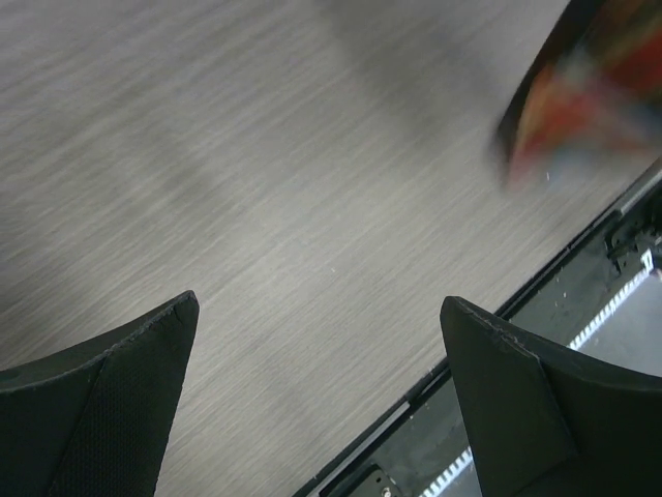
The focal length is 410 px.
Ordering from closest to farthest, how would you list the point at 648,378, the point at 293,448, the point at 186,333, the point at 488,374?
the point at 648,378
the point at 488,374
the point at 186,333
the point at 293,448

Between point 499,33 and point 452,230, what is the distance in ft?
0.665

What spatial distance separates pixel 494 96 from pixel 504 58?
0.128 ft

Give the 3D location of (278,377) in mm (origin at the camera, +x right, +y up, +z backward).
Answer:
(-50, -119, -382)

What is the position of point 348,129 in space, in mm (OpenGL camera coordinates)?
(14, 107, -361)

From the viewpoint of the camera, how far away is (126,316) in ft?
1.041

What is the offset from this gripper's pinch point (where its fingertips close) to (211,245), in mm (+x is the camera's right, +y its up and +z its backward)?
(-96, 22, -184)

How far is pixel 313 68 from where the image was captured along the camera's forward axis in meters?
0.338

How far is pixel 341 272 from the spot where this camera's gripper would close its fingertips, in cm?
23.8

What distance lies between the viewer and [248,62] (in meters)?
0.317

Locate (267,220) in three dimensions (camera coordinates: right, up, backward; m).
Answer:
(-0.055, 0.026, -0.348)

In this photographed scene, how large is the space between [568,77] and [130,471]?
0.511m

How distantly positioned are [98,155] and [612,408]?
1.058 feet

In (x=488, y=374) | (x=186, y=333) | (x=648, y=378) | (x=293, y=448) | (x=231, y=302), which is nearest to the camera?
(x=648, y=378)

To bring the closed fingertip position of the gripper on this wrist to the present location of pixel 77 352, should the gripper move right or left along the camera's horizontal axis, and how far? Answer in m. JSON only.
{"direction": "left", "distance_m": 0.053}

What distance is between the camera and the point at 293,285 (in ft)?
1.212

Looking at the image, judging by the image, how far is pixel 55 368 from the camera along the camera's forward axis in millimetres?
79

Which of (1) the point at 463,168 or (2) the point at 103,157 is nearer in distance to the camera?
(2) the point at 103,157

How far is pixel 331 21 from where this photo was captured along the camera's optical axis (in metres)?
0.336

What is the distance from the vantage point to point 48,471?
0.222 feet

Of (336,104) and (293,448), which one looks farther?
(293,448)

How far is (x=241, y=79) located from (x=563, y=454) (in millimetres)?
318

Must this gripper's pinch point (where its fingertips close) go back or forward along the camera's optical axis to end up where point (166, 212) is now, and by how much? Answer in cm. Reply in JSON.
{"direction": "forward", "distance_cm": 16.5}

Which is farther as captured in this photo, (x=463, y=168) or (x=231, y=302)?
(x=463, y=168)

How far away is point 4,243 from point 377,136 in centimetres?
30.1

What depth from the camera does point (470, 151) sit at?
41.9 centimetres

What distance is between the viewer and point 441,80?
0.389 m
